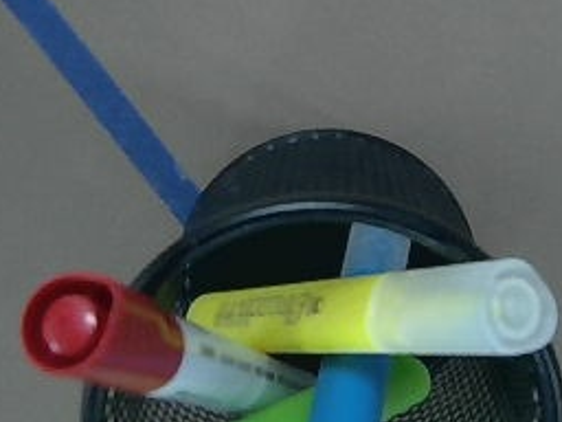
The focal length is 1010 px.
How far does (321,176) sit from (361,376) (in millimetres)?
42

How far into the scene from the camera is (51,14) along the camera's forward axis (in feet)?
0.884

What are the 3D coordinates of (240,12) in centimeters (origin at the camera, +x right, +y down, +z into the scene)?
(-1.1, -5.3, 26.6)

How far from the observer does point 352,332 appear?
198 millimetres

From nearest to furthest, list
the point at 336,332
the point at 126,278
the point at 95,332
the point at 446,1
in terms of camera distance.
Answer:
the point at 95,332 < the point at 336,332 < the point at 446,1 < the point at 126,278

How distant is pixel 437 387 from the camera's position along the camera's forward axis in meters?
0.274

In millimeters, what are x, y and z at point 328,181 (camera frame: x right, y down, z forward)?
(9, -6, 198)

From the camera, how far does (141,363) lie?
162mm

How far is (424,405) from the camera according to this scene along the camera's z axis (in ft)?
0.887

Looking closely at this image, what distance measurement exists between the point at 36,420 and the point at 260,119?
110 mm

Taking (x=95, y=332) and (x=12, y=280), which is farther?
(x=12, y=280)

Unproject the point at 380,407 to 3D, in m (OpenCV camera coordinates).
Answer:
(0.021, 0.041, 0.212)

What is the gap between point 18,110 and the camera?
276 millimetres

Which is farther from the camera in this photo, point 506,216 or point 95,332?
point 506,216

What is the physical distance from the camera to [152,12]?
0.878 ft

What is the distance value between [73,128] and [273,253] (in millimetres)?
64

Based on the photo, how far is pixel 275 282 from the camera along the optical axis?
10.82 inches

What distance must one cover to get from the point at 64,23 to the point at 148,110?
1.26 inches

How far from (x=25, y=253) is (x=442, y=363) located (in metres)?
0.119

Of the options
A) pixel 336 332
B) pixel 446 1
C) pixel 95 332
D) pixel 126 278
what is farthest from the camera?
pixel 126 278

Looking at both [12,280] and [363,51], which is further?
[12,280]

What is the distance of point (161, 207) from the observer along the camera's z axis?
28.0cm

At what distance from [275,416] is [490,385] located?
0.053 m
